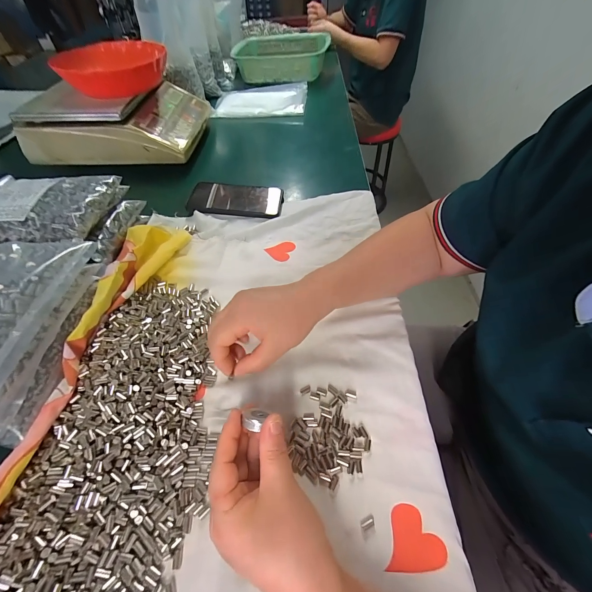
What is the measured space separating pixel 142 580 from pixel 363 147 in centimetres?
156.1

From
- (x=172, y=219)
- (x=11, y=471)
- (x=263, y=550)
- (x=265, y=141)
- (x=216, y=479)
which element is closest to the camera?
(x=263, y=550)

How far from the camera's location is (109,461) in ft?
0.779

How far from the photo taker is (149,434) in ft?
0.840

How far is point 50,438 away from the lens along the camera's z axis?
0.252 metres

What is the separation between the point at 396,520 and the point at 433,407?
25.4 centimetres

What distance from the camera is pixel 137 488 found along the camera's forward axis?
235 millimetres

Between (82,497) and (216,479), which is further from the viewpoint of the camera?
(82,497)

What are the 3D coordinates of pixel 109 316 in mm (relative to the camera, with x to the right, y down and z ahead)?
(-228, 25, 335)

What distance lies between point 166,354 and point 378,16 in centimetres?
137.9

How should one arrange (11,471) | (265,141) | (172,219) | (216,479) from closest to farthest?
(216,479), (11,471), (172,219), (265,141)

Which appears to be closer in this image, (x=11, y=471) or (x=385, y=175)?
(x=11, y=471)

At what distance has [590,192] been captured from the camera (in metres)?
0.172

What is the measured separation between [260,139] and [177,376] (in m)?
0.622

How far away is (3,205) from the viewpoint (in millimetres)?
331

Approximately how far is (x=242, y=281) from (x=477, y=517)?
422 mm

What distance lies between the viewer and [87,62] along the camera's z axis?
57.8 centimetres

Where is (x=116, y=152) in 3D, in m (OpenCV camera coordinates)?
(-0.352, -0.283, 0.538)

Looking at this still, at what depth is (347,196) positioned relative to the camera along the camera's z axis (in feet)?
1.636

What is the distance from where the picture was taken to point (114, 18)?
3.513ft

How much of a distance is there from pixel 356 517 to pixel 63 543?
0.760 ft

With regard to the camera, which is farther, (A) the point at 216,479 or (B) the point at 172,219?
(B) the point at 172,219

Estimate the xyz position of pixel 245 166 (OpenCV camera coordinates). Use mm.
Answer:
(-114, -291, 616)
